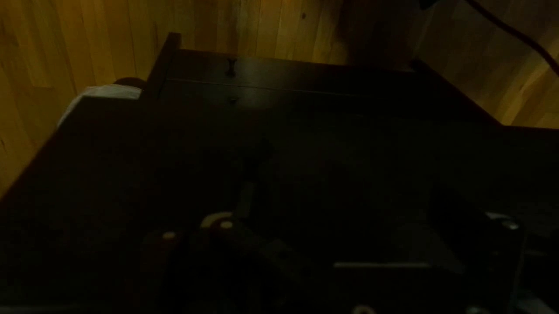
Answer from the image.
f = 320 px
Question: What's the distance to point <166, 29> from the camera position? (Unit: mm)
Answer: around 959 millimetres

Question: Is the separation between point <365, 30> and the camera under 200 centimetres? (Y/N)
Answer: Y

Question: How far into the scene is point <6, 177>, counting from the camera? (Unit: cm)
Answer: around 122.3 centimetres

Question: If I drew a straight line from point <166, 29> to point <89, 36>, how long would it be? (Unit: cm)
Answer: around 22.1 centimetres

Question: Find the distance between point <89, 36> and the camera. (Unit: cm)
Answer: around 94.2 centimetres

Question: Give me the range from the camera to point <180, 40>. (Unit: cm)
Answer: around 94.1 centimetres

